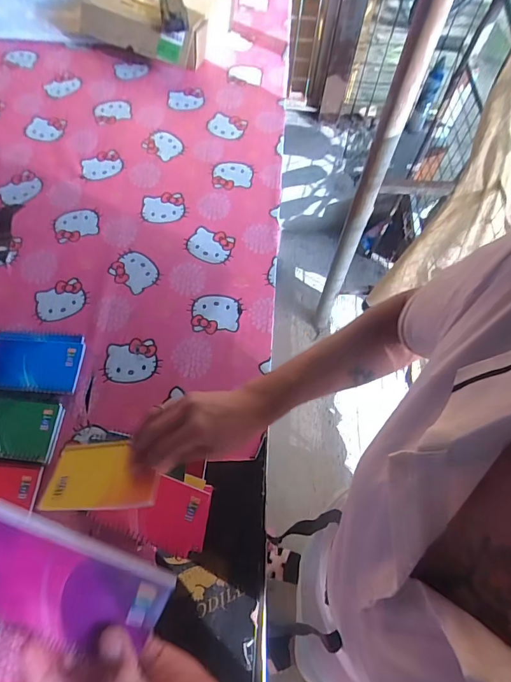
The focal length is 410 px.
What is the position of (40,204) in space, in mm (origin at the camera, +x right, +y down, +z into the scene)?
(-404, -244, 781)

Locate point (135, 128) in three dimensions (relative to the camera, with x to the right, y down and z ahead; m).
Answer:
(-0.260, -0.438, 0.921)

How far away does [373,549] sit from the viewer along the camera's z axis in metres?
0.271

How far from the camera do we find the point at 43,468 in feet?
1.696

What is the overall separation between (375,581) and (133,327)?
512 mm

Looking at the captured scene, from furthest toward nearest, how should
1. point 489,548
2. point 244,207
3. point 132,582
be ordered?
point 244,207 > point 132,582 > point 489,548

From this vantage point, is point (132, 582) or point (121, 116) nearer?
point (132, 582)

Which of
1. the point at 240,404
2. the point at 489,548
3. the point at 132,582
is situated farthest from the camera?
the point at 240,404

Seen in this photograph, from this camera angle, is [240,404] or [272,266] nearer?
[240,404]

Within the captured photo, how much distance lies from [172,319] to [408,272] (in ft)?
3.553

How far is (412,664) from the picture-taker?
21.8cm

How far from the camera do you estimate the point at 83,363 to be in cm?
60.6

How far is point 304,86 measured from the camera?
1.675 metres

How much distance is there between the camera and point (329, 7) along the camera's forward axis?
1.573 meters

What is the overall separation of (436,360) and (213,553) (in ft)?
1.227

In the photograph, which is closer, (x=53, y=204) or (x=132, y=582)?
(x=132, y=582)

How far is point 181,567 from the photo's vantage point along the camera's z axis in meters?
0.478

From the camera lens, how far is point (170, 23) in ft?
3.122

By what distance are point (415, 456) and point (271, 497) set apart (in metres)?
1.193

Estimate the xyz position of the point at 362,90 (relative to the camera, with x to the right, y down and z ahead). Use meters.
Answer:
(0.405, -0.948, 1.760)

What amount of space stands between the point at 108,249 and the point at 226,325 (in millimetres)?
265

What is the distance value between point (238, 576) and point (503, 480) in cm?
37.9

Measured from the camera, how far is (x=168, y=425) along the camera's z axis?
0.394 m
